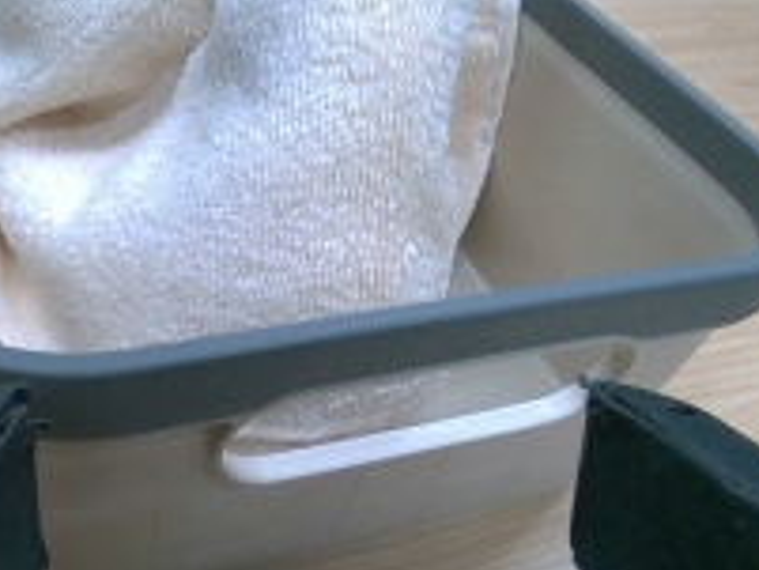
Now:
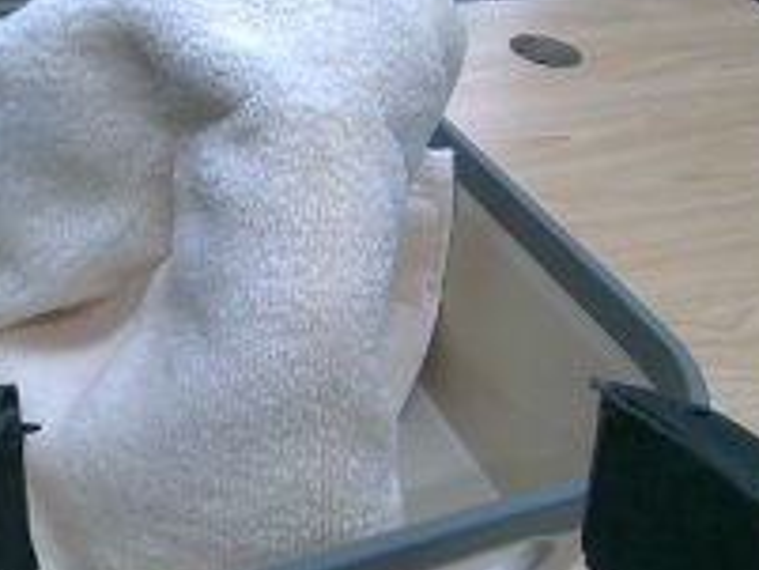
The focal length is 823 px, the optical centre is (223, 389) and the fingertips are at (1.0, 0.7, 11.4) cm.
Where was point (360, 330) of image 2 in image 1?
[431, 86]
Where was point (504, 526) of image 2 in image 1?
[584, 311]
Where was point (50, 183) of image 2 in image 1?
out of view
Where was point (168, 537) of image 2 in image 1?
[194, 323]
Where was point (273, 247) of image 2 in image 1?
out of view
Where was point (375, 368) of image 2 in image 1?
[445, 138]
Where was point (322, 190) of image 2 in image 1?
out of view
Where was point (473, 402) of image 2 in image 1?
[522, 273]
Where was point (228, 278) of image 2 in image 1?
[282, 20]
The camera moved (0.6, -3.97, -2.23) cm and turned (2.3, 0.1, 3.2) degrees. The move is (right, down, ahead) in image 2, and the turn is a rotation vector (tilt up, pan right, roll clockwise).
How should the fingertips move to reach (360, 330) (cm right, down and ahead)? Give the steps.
Match in image 1: (431, 86)
Lens distortion: small
Without the rotation = (431, 86) rotated by (-2.3, -0.1, -3.2) degrees = (410, 112)
Disparity in y = 112 - 330 = -218 px
Pixels from centre = 112 - 389 = -277 px
Depth = (focal length * move down - pixels from centre * move ahead) / disparity = (823 * (-3.97) - (-277) * (-2.23)) / (-218) = (-3267.31 - 617.71) / (-218) = -3885.02 / (-218) = 17.8 cm
Right of the camera = (x - centre x) * depth / focal length = (360 - 223) * 17.8 / 823 = 3.0 cm
Down from the camera = (y - centre y) * depth / focal length = (330 - 389) * 17.8 / 823 = -1.3 cm
Offset = (right, down, depth) - fingertips = (3.0, -1.3, 17.8) - (1.0, 0.7, 11.4) = (2.0, -2.0, 6.4) cm
Is that point where the fingertips would close? no
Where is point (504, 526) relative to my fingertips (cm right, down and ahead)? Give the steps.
Match in image 1: (584, 311)
Lens distortion: small
Without the rotation = (584, 311) rotated by (-2.3, -0.1, -3.2) degrees = (577, 324)
Disparity in y = 324 - 526 = -202 px
Pixels from centre = 324 - 389 = -65 px
Depth = (focal length * move down - pixels from centre * move ahead) / disparity = (823 * (-3.97) - (-65) * (-2.23)) / (-202) = (-3267.31 - 144.95) / (-202) = -3412.26 / (-202) = 16.9 cm
Right of the camera = (x - centre x) * depth / focal length = (504 - 223) * 16.9 / 823 = 5.8 cm
Down from the camera = (y - centre y) * depth / focal length = (526 - 389) * 16.9 / 823 = 2.8 cm
Offset = (right, down, depth) - fingertips = (5.8, 2.8, 16.9) - (1.0, 0.7, 11.4) = (4.8, 2.1, 5.5) cm
Is that point where the fingertips would close? no
